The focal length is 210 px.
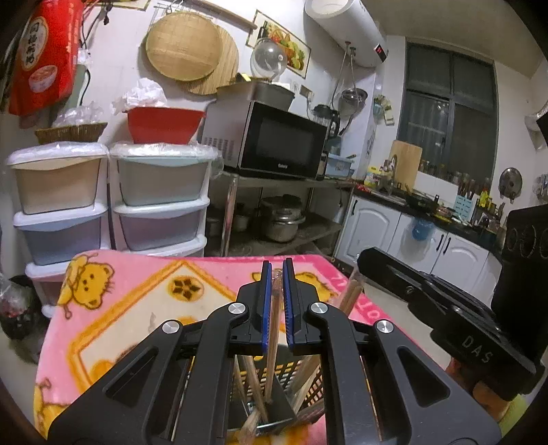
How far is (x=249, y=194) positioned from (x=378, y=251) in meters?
1.21

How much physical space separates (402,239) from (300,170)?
3.452ft

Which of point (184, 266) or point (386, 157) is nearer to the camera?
point (184, 266)

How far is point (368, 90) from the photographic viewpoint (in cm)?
159.3

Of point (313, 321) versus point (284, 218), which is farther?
point (284, 218)

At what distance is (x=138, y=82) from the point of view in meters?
0.51

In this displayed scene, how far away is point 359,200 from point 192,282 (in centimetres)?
144.3

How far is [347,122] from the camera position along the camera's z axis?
172.3 cm

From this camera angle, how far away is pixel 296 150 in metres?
0.85

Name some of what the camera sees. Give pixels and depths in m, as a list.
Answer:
- slotted holder [284,373]: 0.217 m
- pink blanket [137,298]: 0.366 m
- wooden chopstick [274,329]: 0.113 m

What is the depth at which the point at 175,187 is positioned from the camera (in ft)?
1.96

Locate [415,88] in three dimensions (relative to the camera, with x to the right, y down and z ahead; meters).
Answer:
(1.571, -1.438, 1.614)

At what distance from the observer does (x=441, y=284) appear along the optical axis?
10.9cm

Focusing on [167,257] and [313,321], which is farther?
[167,257]

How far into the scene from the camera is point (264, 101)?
0.72 m

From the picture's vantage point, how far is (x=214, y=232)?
3.335 feet

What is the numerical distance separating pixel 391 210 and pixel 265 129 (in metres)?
1.18

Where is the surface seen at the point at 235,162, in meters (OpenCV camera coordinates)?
(-0.138, -0.202, 0.747)
